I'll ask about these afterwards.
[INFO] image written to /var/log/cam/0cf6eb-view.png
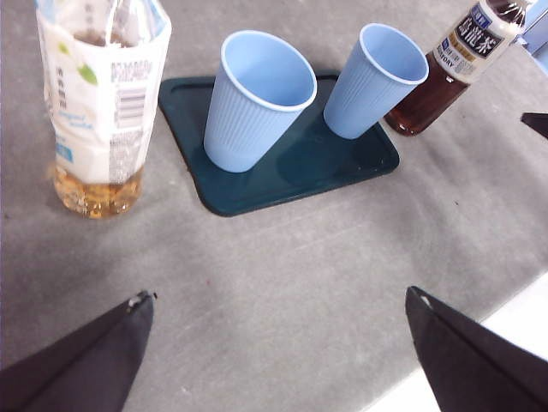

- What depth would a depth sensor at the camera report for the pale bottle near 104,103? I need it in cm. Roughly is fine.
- 21 centimeters
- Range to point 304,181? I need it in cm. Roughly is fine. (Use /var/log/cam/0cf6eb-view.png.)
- 41 centimeters
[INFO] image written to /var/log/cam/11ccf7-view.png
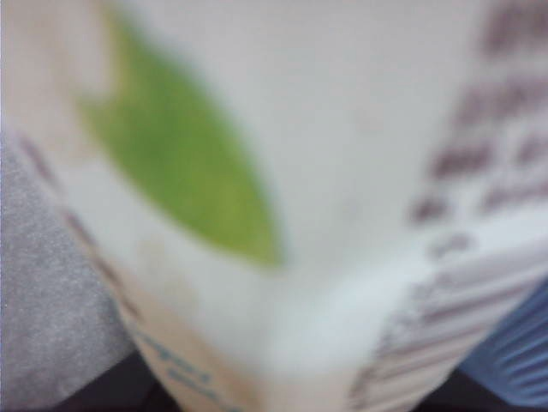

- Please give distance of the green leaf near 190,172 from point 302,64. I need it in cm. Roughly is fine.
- 2 centimeters
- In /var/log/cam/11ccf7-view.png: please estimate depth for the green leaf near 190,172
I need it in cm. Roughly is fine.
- 5 centimeters
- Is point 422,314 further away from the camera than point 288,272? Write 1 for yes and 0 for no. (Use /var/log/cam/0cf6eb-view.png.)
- 0
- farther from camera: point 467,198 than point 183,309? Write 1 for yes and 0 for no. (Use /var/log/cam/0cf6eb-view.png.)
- 1
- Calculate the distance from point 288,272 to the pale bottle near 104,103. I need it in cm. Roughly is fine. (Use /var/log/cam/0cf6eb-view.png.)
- 22 centimeters
